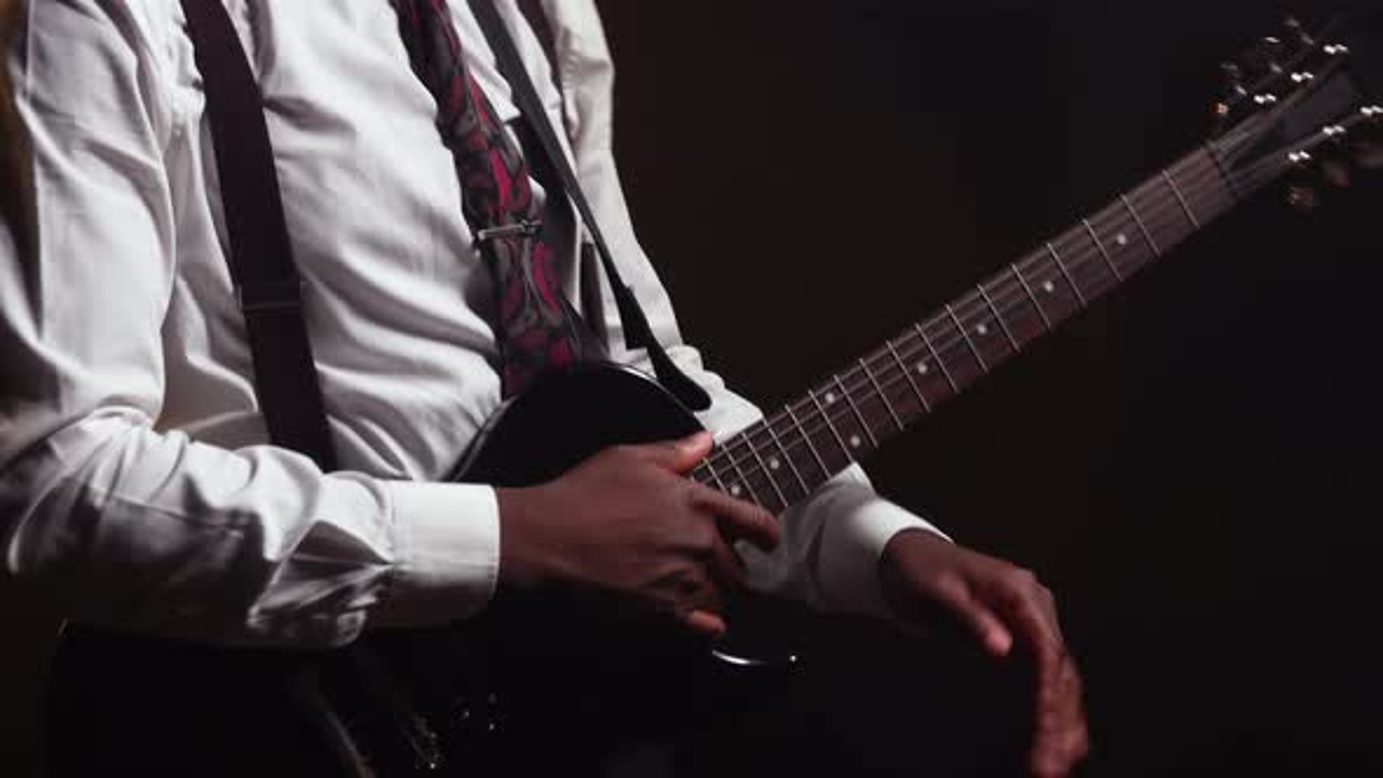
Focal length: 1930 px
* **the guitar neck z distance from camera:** 1.2 m
